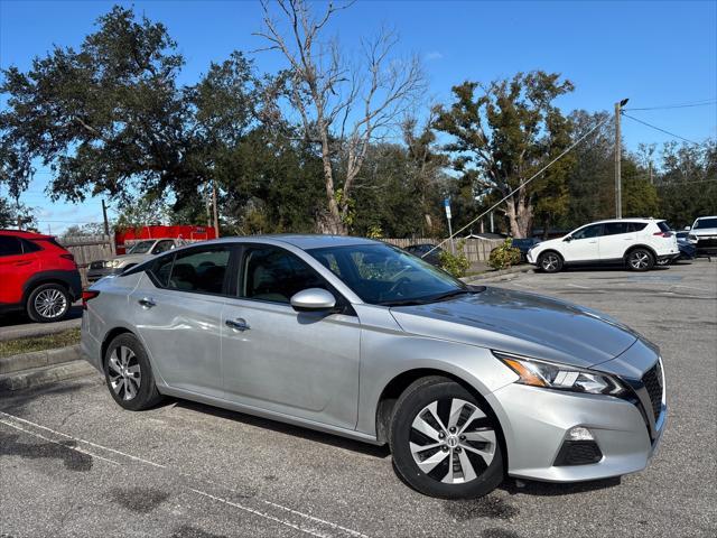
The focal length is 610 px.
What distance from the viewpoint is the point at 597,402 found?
3.22 meters

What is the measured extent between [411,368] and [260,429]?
1783mm

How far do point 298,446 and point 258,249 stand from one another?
59.8 inches

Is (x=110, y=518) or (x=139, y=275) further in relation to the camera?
(x=139, y=275)

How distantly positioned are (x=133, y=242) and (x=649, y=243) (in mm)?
18579

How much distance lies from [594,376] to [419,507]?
1217 millimetres

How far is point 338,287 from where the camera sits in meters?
4.12

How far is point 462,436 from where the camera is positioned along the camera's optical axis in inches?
136

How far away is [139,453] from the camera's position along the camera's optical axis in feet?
14.4

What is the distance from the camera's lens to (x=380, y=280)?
4.38 metres

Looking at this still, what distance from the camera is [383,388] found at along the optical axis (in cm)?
372

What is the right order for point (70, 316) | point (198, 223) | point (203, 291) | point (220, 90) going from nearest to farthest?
1. point (203, 291)
2. point (70, 316)
3. point (220, 90)
4. point (198, 223)

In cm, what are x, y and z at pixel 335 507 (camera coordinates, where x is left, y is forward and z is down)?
(13, 349, 137)

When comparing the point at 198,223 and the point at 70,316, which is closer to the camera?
the point at 70,316

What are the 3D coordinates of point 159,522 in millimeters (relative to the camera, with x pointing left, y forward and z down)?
(1091, 3342, 1393)

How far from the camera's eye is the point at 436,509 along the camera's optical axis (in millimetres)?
3414

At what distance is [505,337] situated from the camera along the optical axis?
136 inches

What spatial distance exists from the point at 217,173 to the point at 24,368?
1915 cm

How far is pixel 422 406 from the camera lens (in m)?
3.54

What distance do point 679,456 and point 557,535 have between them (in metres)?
1.52

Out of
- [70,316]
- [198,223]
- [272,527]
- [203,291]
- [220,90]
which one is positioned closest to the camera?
[272,527]

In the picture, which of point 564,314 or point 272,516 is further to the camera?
point 564,314

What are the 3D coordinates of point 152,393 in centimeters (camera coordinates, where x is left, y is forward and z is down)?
(175, 517, 106)
